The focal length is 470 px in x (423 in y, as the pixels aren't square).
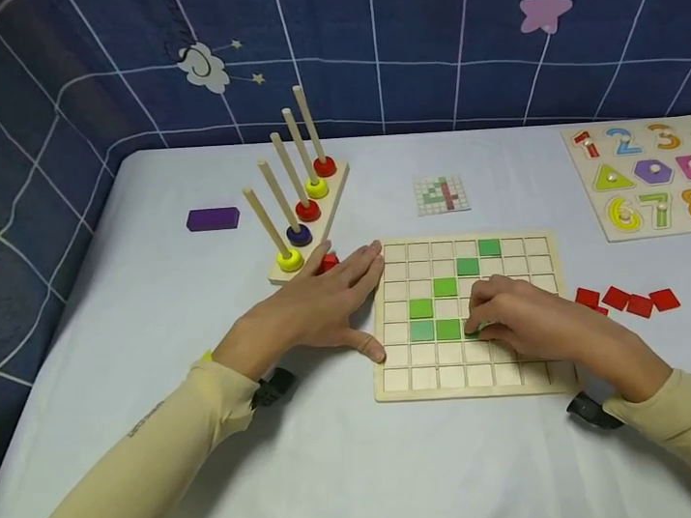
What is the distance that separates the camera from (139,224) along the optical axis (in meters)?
0.679

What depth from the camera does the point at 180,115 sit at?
0.730 m

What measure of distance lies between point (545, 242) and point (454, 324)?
166mm

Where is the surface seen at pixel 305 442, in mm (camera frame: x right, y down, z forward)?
(-39, 202, 472)

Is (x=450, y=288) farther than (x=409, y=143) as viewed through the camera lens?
No

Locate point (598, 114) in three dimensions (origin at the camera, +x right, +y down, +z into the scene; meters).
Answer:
(0.381, -0.246, 0.660)

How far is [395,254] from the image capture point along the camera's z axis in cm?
58.1

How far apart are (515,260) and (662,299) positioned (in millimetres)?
174

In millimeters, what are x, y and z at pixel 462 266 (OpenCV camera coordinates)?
(140, 10, 551)

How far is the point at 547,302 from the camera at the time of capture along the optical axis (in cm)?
39.3

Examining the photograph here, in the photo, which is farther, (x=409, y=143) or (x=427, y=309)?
(x=409, y=143)

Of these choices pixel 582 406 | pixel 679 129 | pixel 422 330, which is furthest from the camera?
pixel 679 129

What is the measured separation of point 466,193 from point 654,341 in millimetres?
310

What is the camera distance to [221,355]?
0.427 m

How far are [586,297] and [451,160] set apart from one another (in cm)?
29.3

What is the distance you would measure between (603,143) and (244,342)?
1.825 ft

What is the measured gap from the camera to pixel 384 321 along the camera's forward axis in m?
0.527

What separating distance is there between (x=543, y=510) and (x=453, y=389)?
144 millimetres

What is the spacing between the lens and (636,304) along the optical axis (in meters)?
0.481

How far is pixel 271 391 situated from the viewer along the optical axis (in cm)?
46.3

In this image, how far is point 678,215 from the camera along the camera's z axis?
20.83 inches

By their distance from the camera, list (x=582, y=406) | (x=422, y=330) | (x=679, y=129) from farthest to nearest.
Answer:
1. (x=679, y=129)
2. (x=422, y=330)
3. (x=582, y=406)
